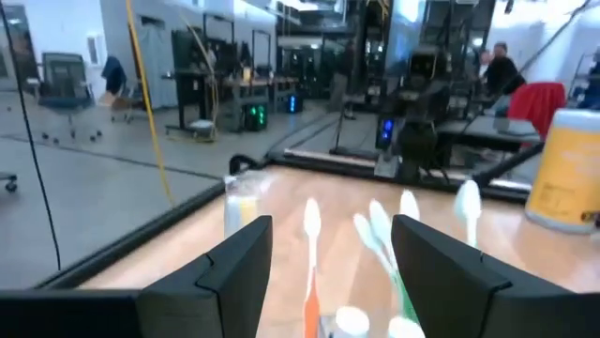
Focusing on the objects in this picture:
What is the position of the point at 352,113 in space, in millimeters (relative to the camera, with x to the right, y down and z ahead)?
(238, -283, 1463)

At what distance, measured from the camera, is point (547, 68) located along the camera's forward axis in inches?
167.74

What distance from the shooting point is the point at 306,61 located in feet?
18.67

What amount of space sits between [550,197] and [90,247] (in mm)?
2233

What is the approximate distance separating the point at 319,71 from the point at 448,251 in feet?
19.55

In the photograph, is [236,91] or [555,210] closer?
[555,210]

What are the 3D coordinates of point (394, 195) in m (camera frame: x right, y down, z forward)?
(0.205, 0.053, 0.680)

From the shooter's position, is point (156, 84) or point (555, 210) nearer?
point (555, 210)

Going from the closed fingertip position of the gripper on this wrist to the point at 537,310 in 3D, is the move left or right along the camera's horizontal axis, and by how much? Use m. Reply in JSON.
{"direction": "right", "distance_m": 0.027}

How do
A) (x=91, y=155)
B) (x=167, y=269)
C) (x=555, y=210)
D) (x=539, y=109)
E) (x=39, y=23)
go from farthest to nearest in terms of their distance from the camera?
(x=39, y=23), (x=91, y=155), (x=539, y=109), (x=555, y=210), (x=167, y=269)

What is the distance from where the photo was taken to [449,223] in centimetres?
56.4

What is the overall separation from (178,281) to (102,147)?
4569mm

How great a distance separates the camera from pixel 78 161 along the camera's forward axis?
334.8 centimetres

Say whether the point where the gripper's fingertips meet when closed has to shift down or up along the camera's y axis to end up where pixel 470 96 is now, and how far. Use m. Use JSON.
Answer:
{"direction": "up", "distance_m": 0.143}

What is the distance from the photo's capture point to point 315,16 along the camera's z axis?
17.928 ft

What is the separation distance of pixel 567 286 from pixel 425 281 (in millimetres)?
472

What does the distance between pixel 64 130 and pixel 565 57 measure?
711.2 centimetres

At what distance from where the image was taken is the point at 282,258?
0.43 m

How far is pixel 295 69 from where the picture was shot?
5756 mm

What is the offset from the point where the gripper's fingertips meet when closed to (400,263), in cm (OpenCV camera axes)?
(2.2, 1.0, -1.1)

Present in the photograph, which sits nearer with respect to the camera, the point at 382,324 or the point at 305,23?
the point at 382,324

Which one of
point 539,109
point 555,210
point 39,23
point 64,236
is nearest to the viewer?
point 555,210

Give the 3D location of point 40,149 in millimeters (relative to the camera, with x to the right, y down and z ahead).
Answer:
(-3160, -269, 3625)

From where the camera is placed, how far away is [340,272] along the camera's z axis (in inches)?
16.09

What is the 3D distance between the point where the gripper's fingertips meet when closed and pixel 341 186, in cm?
60.8

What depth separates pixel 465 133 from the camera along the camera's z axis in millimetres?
1146

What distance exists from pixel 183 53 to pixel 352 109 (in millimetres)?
4043
